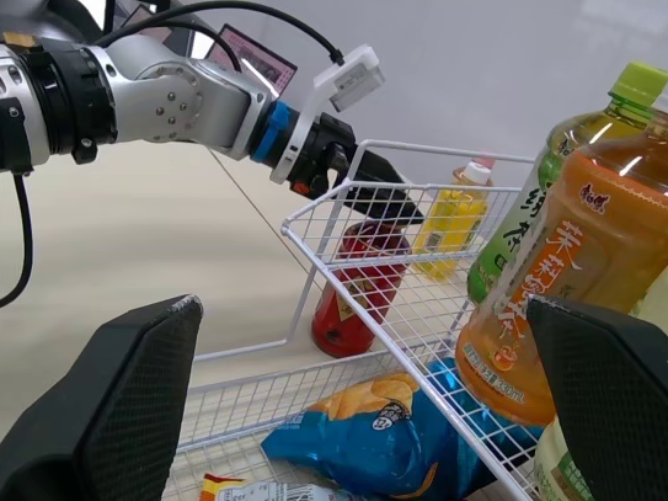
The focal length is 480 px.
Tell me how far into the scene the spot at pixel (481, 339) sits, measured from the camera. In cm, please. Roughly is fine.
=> 22 centimetres
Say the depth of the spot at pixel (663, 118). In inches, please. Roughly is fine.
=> 7 inches
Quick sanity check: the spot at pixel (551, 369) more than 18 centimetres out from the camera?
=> No
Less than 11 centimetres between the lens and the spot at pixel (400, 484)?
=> No
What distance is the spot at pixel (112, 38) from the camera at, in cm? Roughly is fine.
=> 30 centimetres
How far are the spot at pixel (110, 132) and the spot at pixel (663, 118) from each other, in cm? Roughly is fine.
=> 28 centimetres
